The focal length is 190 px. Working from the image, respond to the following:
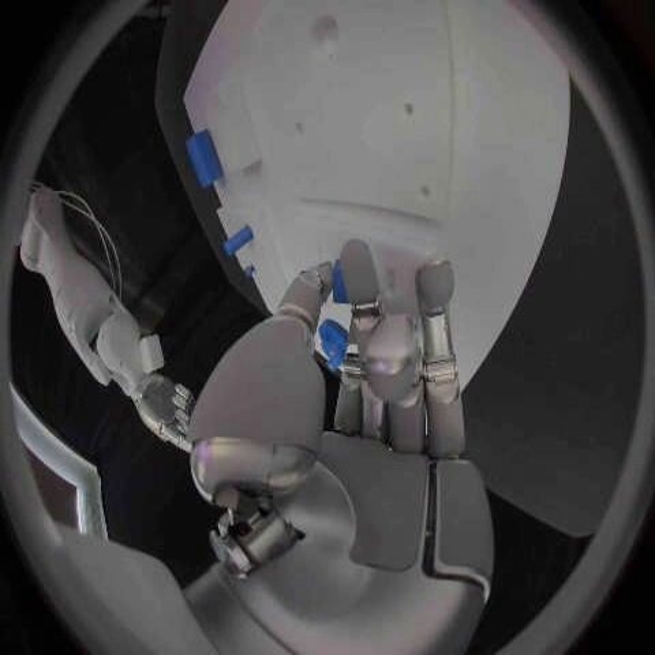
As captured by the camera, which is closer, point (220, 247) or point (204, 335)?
point (220, 247)

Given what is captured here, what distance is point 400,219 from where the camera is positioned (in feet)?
0.32

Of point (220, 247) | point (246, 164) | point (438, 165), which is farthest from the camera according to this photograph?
point (220, 247)

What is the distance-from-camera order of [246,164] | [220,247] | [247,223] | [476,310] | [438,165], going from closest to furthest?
1. [438,165]
2. [476,310]
3. [246,164]
4. [247,223]
5. [220,247]

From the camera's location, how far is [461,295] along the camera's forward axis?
0.10m

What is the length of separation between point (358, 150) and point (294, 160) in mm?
56

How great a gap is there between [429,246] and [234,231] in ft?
0.86

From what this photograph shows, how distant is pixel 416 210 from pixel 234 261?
0.46 m

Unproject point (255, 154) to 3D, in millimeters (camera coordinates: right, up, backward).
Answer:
(-66, 121, -128)

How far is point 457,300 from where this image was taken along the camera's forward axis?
100mm

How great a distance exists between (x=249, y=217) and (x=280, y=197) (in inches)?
2.57

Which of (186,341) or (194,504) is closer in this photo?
(194,504)

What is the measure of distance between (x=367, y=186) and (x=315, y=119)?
4.7cm

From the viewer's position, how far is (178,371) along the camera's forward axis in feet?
3.27

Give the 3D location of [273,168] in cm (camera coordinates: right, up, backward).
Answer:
(-4.9, 10.9, -13.3)

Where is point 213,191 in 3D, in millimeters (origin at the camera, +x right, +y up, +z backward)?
(-214, 199, -264)

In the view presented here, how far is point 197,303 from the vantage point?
1.18 meters

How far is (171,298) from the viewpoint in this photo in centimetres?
99.9

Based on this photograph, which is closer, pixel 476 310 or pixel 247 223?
pixel 476 310

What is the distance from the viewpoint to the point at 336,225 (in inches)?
5.08

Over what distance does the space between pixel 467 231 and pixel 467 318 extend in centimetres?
4.7

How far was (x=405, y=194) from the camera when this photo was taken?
0.08 metres

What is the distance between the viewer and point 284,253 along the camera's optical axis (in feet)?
0.67
